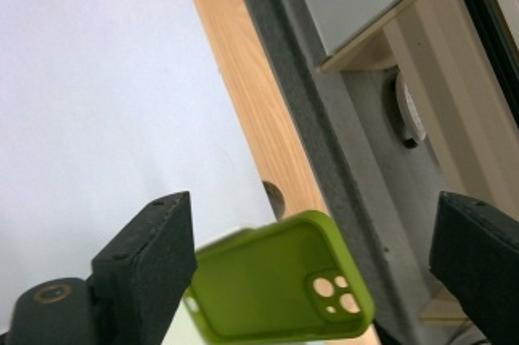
[request] Any idea how wide the green case is?
[reply] 0.077 meters
[request] How far away does the green case sit from the point where this was shot?
[reply] 0.223 meters
